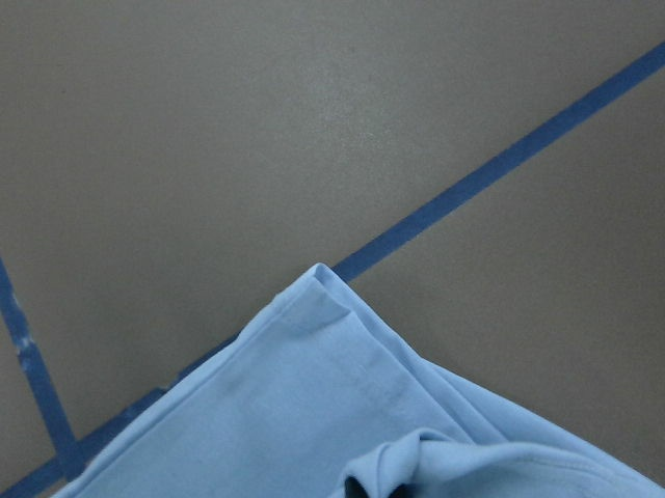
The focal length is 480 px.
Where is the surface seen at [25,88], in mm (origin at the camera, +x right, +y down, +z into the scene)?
(-184, -95, 285)

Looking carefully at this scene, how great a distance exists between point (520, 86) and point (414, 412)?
0.160 m

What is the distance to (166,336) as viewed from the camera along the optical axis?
22.0cm

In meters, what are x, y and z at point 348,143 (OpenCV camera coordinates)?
(0.007, -0.051, 0.237)

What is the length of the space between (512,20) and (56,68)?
0.854ft

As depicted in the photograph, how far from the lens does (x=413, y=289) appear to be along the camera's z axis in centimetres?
20.8

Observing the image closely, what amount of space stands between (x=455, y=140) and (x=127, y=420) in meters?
0.196

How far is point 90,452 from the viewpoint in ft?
0.681

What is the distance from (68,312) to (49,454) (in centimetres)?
6.4

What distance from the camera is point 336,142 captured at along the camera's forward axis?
9.39 inches

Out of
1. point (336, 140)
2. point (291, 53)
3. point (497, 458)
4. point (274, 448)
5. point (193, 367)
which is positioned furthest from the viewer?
point (291, 53)

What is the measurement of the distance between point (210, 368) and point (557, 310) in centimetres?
14.7

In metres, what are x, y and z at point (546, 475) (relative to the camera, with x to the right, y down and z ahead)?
(0.075, 0.081, 0.170)

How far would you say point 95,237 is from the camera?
9.59 inches

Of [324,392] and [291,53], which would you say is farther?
[291,53]

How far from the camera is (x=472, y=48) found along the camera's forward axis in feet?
0.799

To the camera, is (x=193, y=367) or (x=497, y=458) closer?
(x=497, y=458)

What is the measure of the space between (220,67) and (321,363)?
0.172 metres

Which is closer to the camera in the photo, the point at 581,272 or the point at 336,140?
the point at 581,272

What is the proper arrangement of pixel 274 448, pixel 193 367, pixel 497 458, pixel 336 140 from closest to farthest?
pixel 497 458 → pixel 274 448 → pixel 193 367 → pixel 336 140

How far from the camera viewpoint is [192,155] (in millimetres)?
250

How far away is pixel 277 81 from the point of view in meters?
0.257

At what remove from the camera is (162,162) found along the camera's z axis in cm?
25.2
